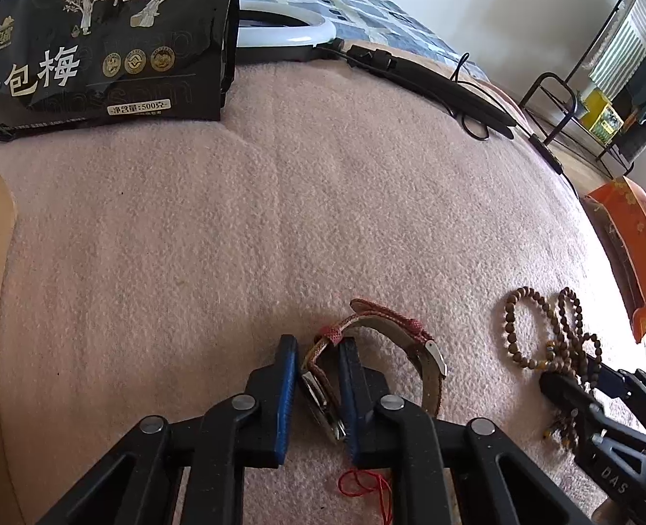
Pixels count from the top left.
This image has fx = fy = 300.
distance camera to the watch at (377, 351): 12.8 cm
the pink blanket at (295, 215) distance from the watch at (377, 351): 7.9 cm
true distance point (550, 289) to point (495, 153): 15.5 cm
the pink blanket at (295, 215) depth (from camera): 15.3 cm
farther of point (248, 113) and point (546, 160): point (546, 160)
